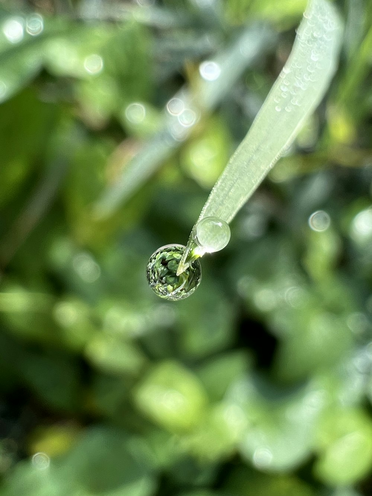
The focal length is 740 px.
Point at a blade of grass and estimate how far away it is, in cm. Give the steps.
Position in the image: (192, 106)
Opposite edges: (96, 216), (266, 28)
Size in pixels = √((266 − 96)² + (216 − 28)²) = 253 px
Physical size ≈ 1.6 cm
Depth = focal length × physical size / size in pixels = 740 × 1.6 / 253 = 4.7 cm
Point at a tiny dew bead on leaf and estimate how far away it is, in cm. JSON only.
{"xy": [169, 275], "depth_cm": 2.8}
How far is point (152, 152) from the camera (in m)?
0.045
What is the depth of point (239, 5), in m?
0.047
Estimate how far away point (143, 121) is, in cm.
4.9
